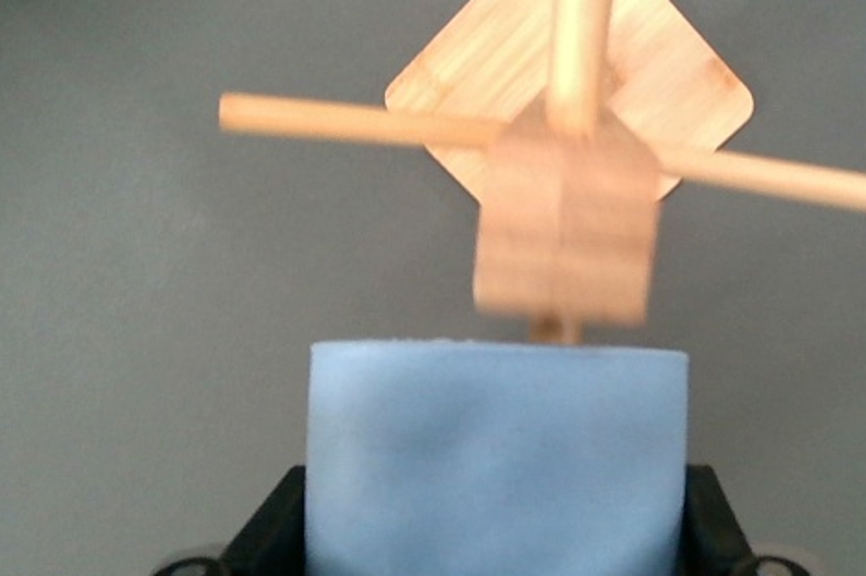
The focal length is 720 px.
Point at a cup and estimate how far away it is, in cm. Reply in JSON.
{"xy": [494, 505], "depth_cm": 11.3}
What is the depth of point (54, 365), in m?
0.49
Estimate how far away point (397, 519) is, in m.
0.11
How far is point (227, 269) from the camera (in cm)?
46.6
